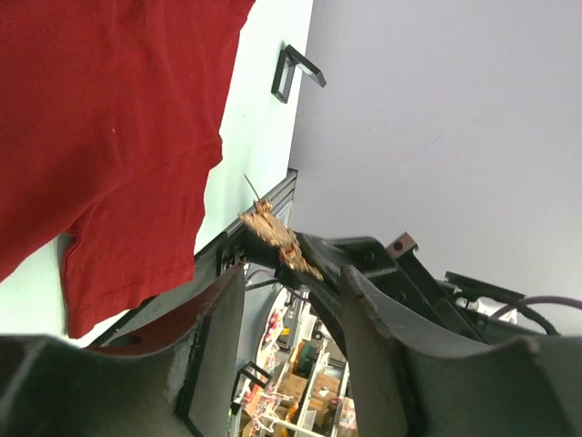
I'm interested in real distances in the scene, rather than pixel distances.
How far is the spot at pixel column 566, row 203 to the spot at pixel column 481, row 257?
Roughly 19.6 centimetres in a straight line.
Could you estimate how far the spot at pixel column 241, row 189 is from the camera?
Its depth is about 56.2 centimetres.
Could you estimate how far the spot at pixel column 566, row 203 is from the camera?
The depth is 71.6 centimetres.
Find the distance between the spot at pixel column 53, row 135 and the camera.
21.5 centimetres, roughly.
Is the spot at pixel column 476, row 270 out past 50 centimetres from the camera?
yes
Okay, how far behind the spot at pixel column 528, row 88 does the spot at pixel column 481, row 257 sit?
The spot at pixel column 481, row 257 sits 14.5 centimetres further back.
